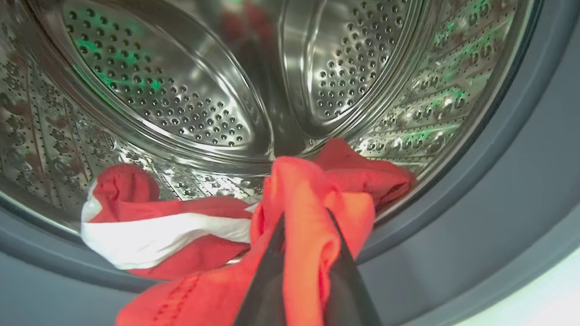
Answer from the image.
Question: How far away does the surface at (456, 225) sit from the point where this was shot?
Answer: About 0.14 m.

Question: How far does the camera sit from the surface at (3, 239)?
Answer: About 0.16 m.

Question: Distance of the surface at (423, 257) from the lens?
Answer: About 0.14 m.

